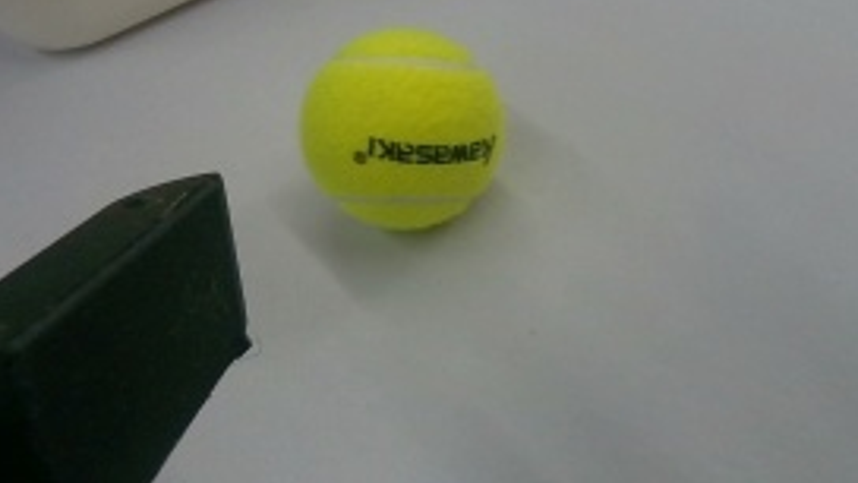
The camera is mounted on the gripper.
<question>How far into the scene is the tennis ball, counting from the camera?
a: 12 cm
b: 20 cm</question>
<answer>b</answer>
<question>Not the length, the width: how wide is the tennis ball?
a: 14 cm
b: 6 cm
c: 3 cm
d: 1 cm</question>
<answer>b</answer>
